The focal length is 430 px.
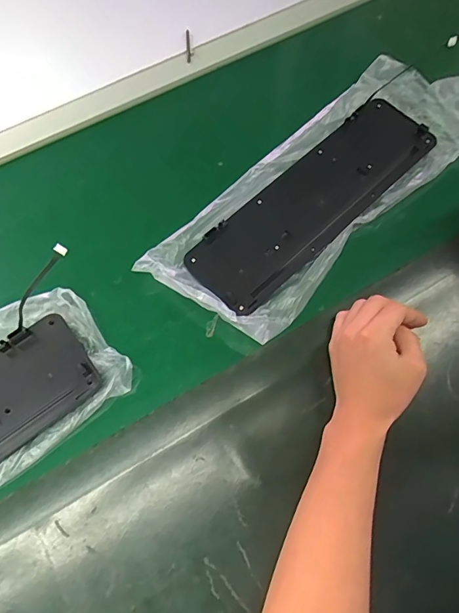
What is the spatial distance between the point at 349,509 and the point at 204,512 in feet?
0.467

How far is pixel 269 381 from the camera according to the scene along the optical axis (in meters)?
0.475

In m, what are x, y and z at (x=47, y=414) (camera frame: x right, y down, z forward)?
(-0.193, 0.114, 0.452)

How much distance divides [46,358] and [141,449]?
5.67 inches

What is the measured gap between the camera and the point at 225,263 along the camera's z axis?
0.512 metres

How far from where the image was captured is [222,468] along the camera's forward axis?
1.457ft

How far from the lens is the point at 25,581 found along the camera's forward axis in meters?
0.408

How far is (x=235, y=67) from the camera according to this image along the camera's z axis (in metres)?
1.191

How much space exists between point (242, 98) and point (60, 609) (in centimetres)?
131.1

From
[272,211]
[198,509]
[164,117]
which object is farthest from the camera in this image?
[164,117]

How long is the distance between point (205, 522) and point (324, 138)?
19.69 inches

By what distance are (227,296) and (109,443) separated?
0.664 feet

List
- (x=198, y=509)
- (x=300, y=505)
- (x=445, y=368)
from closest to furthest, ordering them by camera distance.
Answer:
1. (x=300, y=505)
2. (x=198, y=509)
3. (x=445, y=368)

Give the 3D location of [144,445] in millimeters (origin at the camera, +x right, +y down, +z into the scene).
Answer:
(-91, 149, 457)

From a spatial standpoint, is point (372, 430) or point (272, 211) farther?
point (272, 211)

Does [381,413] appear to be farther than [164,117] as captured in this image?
No

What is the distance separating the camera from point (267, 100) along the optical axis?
4.115ft

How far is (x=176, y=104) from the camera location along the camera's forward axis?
1.520m

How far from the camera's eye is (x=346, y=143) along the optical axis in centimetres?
55.3

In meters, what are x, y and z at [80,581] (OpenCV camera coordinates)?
(-0.144, 0.265, 0.410)

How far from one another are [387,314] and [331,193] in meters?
0.192

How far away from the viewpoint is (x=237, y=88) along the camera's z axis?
128.3cm
